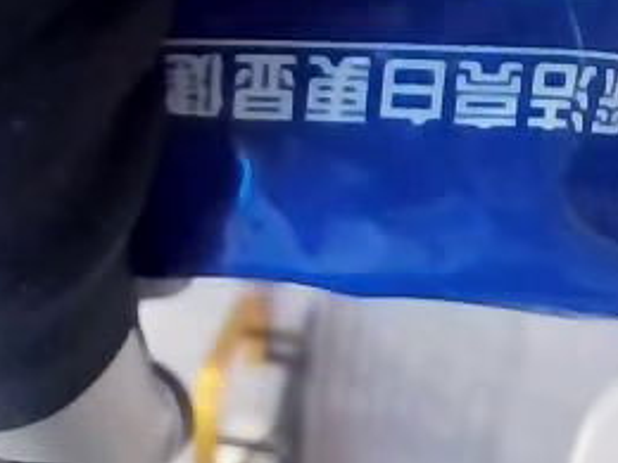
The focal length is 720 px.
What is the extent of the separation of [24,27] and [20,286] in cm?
2.7

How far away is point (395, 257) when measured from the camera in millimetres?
85

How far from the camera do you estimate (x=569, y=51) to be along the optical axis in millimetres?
81

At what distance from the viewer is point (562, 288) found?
91 mm

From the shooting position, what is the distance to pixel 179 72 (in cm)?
8.4

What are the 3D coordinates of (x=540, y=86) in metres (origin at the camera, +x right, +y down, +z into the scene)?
(0.024, -0.016, 0.082)

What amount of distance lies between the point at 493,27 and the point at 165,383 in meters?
0.068

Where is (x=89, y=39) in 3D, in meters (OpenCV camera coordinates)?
(-0.019, -0.017, 0.061)

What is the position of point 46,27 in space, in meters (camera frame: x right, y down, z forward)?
(-0.022, -0.017, 0.057)

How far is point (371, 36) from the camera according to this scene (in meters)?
0.083

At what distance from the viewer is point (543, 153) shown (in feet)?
0.273

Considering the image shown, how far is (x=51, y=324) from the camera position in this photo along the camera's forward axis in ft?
0.248

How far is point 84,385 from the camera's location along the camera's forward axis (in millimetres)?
86

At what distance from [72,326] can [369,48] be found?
0.046 m

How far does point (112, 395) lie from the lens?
92 mm
